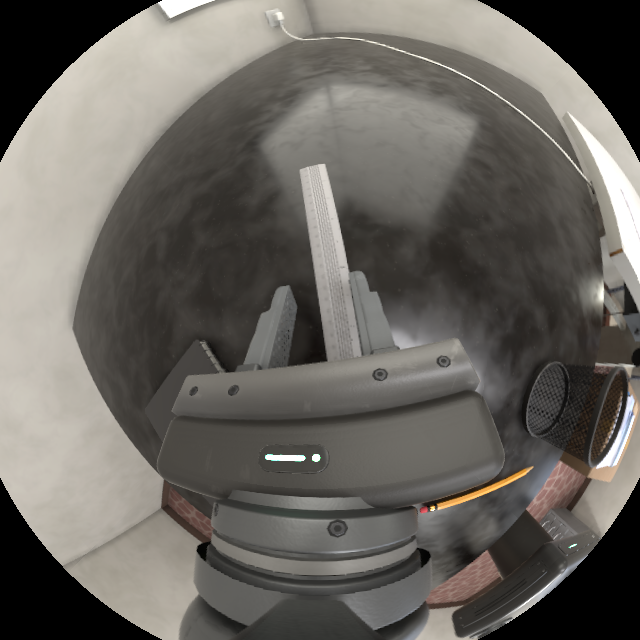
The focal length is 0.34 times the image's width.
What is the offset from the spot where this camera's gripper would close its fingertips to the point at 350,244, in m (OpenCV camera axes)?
(0.026, -0.046, 0.028)

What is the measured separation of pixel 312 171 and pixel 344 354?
0.193 meters

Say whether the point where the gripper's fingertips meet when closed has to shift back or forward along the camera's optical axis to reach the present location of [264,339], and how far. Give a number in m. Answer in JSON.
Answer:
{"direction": "back", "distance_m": 0.045}

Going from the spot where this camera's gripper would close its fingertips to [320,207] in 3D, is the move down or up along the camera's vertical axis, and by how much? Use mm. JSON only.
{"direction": "up", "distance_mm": 87}

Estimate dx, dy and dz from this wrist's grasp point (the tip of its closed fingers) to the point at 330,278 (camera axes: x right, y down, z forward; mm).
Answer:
(8, -14, 26)

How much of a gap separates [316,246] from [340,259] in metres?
0.026

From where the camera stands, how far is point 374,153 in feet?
0.613

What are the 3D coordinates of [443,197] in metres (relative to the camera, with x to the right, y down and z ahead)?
(0.126, -0.125, 0.169)

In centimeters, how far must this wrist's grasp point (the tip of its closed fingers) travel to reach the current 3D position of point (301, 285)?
3.8

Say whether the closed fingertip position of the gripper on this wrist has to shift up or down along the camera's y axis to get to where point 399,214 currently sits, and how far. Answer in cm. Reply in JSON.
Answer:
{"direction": "up", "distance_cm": 7.8}

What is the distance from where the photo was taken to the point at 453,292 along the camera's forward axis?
0.528 feet

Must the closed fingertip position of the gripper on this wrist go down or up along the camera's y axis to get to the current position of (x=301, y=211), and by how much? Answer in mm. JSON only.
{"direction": "up", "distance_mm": 86}

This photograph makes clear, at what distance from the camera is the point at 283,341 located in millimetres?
119

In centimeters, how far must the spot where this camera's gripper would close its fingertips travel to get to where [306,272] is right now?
4.1

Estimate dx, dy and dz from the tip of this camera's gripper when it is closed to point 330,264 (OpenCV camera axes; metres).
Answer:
(0.008, -0.026, 0.027)

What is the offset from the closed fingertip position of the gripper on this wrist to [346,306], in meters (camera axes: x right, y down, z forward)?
(0.021, 0.010, 0.022)

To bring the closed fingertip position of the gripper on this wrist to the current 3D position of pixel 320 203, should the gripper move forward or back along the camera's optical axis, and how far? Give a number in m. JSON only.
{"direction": "forward", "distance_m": 0.036}

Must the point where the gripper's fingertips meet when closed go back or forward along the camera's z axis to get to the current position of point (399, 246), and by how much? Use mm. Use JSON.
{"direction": "forward", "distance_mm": 20}

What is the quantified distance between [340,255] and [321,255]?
17mm

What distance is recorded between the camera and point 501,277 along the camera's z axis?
152 millimetres
